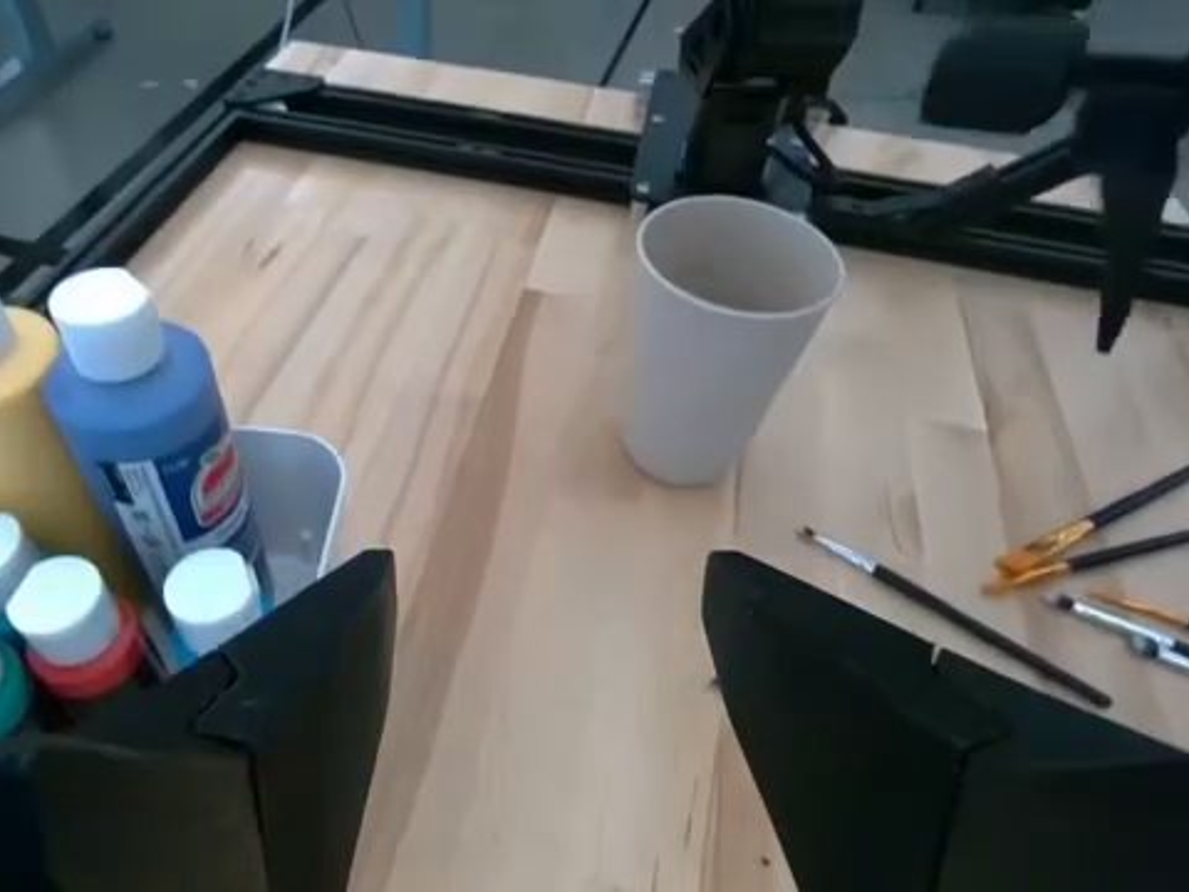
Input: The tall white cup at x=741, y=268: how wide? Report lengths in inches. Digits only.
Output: 2.7
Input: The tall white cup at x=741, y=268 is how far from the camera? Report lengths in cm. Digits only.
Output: 36.8
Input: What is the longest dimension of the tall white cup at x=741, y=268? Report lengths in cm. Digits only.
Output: 12.8
